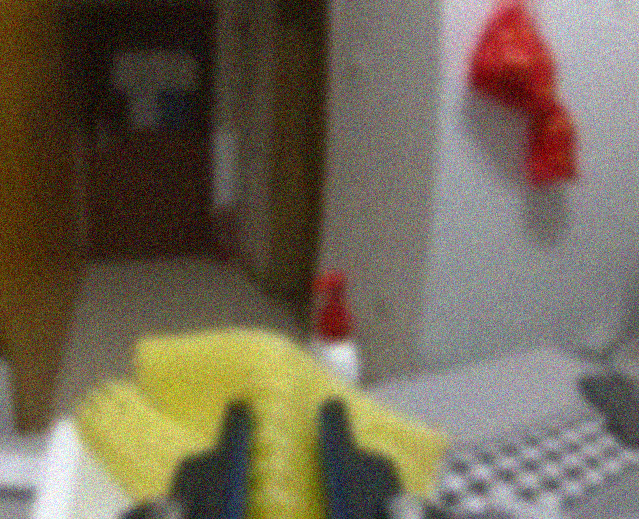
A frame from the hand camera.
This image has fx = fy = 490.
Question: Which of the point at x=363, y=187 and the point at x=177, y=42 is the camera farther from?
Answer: point at x=177, y=42

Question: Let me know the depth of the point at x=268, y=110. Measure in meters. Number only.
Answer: 2.90

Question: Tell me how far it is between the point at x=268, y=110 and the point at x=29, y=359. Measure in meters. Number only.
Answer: 2.04

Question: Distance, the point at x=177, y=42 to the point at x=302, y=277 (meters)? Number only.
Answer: 2.11

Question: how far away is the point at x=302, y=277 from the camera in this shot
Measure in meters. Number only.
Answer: 3.01

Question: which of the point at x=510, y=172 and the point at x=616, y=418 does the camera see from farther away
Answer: point at x=510, y=172

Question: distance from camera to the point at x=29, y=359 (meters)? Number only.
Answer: 1.44

